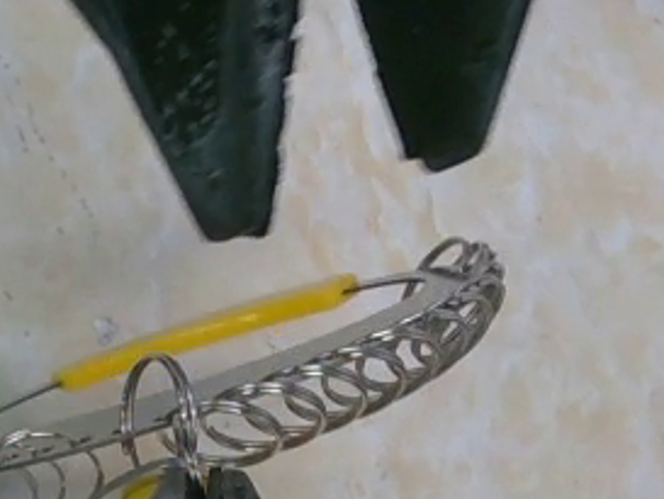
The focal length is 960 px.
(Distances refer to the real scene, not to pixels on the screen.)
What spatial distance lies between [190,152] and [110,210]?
216mm

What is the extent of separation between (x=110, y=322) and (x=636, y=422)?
250mm

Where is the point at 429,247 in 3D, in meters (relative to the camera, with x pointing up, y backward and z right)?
(0.000, -0.395, 0.039)

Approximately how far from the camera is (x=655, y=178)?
0.480 m

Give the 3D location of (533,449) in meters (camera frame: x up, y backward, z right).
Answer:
(-0.084, -0.402, 0.084)

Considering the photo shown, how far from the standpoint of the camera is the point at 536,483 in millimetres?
399

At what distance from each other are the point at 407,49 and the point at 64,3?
22.0cm

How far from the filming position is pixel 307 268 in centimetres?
36.1

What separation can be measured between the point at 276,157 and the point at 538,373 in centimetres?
31.8

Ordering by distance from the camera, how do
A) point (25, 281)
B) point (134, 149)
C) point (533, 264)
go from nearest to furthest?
point (25, 281), point (134, 149), point (533, 264)

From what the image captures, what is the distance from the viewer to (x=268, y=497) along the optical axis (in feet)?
1.085

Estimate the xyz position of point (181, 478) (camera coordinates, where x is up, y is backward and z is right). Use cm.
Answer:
(-3.2, -13.1, -2.1)

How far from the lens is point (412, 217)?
39.3 centimetres

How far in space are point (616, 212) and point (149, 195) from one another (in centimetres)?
23.2

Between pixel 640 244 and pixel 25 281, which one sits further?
pixel 640 244

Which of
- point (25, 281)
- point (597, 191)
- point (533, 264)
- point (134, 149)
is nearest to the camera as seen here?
point (25, 281)

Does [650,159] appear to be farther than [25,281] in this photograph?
Yes

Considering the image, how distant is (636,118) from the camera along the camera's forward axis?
481 mm

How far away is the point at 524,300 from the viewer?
0.417 m

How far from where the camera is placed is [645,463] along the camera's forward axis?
1.429 feet

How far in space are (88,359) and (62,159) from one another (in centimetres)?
6.8

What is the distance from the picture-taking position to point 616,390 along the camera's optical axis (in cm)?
43.5

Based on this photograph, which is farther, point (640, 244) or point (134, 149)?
point (640, 244)
